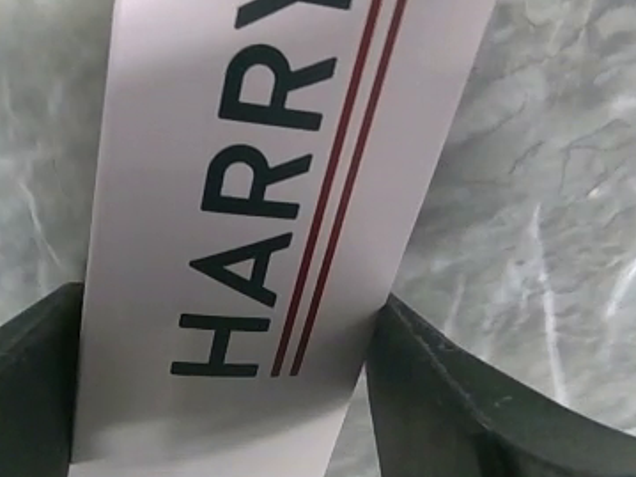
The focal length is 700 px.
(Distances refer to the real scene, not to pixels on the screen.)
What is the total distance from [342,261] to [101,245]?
1.66 inches

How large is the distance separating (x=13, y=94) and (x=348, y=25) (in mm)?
66

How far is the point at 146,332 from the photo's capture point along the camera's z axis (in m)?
0.122

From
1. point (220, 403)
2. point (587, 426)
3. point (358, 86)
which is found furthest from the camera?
point (220, 403)

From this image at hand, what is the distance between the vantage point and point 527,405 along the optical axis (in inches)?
3.50

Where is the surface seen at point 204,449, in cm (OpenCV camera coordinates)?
(-2.3, 4.3, 14.0)

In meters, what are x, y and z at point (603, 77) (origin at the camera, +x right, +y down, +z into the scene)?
(0.064, -0.036, 0.160)

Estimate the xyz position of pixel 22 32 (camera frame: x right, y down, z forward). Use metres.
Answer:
(-0.054, -0.037, 0.121)

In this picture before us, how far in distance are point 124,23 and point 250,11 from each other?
1.8cm

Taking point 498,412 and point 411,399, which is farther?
point 411,399

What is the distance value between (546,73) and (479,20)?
0.052m

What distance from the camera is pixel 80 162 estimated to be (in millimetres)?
136

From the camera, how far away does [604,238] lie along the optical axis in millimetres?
186

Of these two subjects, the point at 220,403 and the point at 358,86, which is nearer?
the point at 358,86

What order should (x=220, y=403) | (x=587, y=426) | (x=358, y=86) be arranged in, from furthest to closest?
(x=220, y=403)
(x=358, y=86)
(x=587, y=426)

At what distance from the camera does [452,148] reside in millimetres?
159

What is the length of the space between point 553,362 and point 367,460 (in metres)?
0.061

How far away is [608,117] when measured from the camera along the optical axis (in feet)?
0.545

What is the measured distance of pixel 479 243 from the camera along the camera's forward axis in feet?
0.576

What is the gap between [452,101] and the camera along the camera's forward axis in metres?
0.116

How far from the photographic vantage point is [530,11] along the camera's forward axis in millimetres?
147

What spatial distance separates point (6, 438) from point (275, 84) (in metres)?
0.065

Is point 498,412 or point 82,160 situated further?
point 82,160
